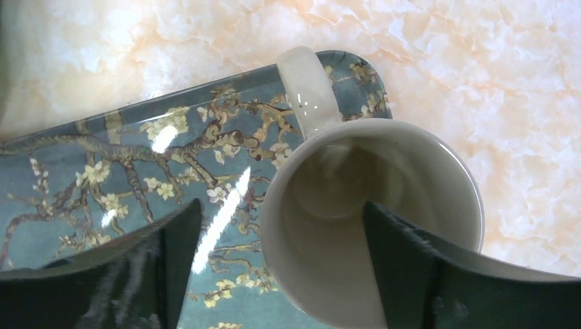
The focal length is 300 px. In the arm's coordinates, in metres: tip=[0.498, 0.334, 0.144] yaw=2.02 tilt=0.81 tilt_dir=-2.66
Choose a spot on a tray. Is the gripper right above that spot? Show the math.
Tray: at (103, 178)
Where the gripper would land: (282, 207)
Error right in the picture ≈ -0.165 m
Error up in the picture ≈ 0.001 m
Picture right, in the arm's axes = (cos(yaw), sin(yaw)) = (cos(2.02), sin(2.02)) = (-0.434, 0.901)
Picture up, in the arm's axes = (-sin(yaw), cos(yaw)) = (-0.901, -0.434)
Move = error right × picture right + error up × picture up = -0.165 × (-0.434, 0.901) + 0.001 × (-0.901, -0.434) = (0.071, -0.149) m
New position = tip + move = (0.498, 0.334) + (0.071, -0.149) = (0.569, 0.185) m
Length of the move = √(0.071² + (-0.149)²) = 0.165 m
Lined up (within 0.02 m)? 0.165 ≥ 0.02, so no
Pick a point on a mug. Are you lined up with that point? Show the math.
Mug: at (329, 199)
Where the gripper would land: (282, 207)
Error right in the picture ≈ 0.037 m
Error up in the picture ≈ -0.013 m (as if seen from straight overhead; perspective puts the point's pixel above the landing spot)
Picture right, in the arm's axes = (cos(yaw), sin(yaw)) = (cos(2.02), sin(2.02)) = (-0.434, 0.901)
Picture up, in the arm's axes = (-sin(yaw), cos(yaw)) = (-0.901, -0.434)
Move = error right × picture right + error up × picture up = 0.037 × (-0.434, 0.901) + (-0.013) × (-0.901, -0.434) = (-0.004, 0.039) m
New position = tip + move = (0.498, 0.334) + (-0.004, 0.039) = (0.494, 0.373) m
Length of the move = √((-0.004)² + 0.039²) = 0.039 m
Lined up (within 0.02 m)? 0.039 ≥ 0.02, so no
